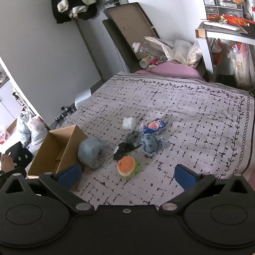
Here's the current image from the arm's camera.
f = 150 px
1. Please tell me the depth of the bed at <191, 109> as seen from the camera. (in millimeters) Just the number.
462
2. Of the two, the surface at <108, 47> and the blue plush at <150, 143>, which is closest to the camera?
blue plush at <150, 143>
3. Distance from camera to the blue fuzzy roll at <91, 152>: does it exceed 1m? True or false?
False.
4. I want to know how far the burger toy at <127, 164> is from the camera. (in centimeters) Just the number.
36
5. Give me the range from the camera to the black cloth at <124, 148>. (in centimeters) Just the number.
40
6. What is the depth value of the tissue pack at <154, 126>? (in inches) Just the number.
17
